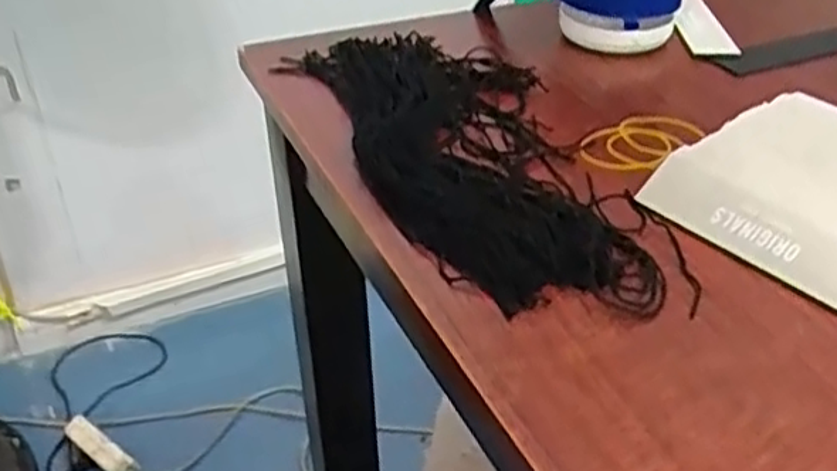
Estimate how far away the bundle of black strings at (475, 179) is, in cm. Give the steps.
Endpoints: (270, 70), (694, 314)
True size ≈ 27.1 cm
Size in the image = √((694 − 270)² + (314 − 70)²) = 489 px
Focal length ≈ 860 px
Depth = focal length × true size ÷ size in the image = 860 × 27.1 ÷ 489 = 47.7 cm
